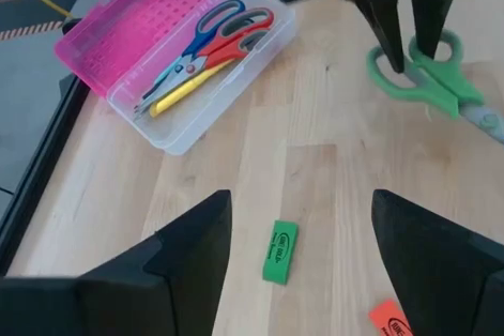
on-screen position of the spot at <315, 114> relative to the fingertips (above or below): Above.
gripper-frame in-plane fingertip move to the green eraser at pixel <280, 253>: 0.1 inches left, then 4.8 inches down.
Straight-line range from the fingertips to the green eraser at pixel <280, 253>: 7.2 inches.
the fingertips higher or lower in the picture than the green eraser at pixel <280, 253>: Higher.
